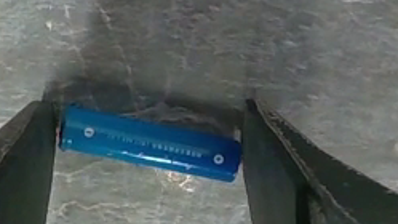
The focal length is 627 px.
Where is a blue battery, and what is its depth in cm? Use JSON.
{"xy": [151, 143], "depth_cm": 14.6}
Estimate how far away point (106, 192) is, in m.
0.160
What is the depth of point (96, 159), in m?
0.157
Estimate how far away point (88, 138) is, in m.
0.146
